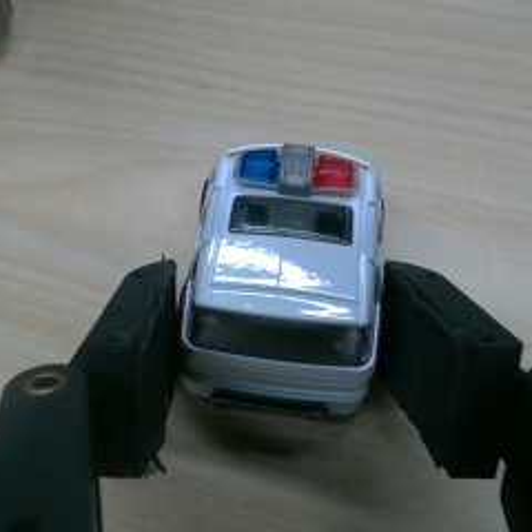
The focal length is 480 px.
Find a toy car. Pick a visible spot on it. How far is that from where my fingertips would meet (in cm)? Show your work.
Where the fingertips would meet: pixel (276, 293), depth: about 11.2 cm
Toy car: pixel (280, 295), depth: about 8.1 cm
Ahead = object depth - fingertip depth = 8.1 - 11.2 = -3.1 cm
Right of the fingertips: about -0.2 cm
Down from the fingertips: about -0.1 cm
Total distance = sqrt(ahead^2 + right^2 + down^2) = sqrt((-3.1)^2 + (-0.2)^2 + (-0.1)^2) = 3.1 cm
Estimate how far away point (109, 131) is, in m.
0.147
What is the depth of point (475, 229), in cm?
12.7
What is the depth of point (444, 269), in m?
0.122
